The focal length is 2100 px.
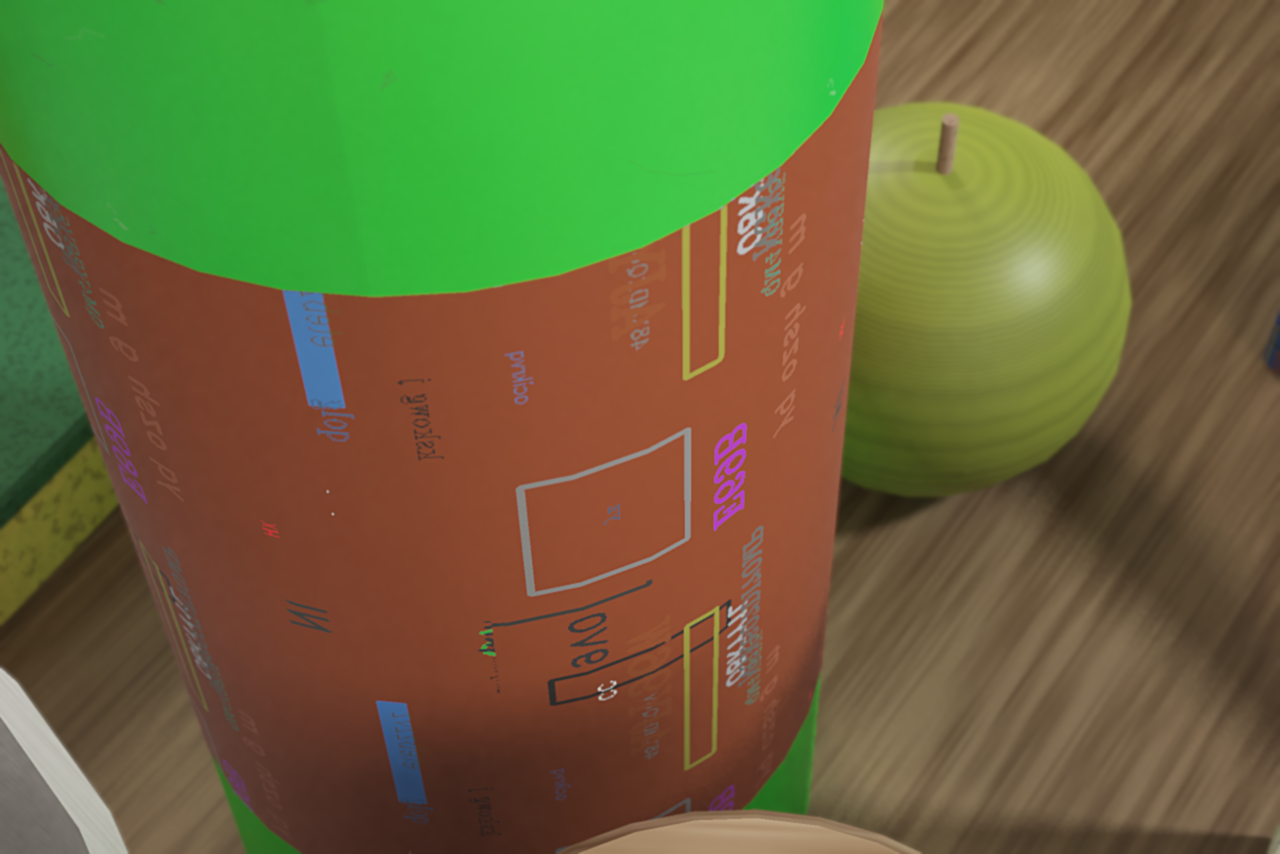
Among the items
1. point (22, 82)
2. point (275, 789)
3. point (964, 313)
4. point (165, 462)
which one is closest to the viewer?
point (22, 82)

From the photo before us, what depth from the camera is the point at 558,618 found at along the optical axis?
0.214m

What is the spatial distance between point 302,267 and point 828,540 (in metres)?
0.101

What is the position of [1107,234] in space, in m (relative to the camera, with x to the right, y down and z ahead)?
(0.072, -0.030, 0.322)

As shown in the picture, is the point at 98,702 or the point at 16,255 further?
the point at 16,255

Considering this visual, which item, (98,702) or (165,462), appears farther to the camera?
(98,702)

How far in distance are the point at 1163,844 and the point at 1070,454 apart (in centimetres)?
7.3

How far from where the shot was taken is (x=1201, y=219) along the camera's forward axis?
39.0 cm

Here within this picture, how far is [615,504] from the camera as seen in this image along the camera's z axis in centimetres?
20.3

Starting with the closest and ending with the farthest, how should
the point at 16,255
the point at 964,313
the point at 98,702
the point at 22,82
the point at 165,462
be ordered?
the point at 22,82, the point at 165,462, the point at 964,313, the point at 98,702, the point at 16,255

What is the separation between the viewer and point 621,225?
17.3cm

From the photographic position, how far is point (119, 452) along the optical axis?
21.6 centimetres

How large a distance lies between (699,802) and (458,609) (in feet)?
0.204

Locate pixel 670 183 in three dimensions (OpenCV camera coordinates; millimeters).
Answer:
(3, -20, 173)

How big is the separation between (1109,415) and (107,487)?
0.170 metres

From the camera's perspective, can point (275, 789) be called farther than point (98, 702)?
No

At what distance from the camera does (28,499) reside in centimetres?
32.9

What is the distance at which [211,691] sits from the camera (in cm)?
24.9

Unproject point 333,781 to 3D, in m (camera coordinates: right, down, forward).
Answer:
(-0.036, 0.041, 0.245)

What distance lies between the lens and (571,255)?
0.569ft

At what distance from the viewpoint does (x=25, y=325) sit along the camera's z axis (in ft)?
1.133

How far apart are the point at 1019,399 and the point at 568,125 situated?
0.165 m

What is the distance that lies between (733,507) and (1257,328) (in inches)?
7.41
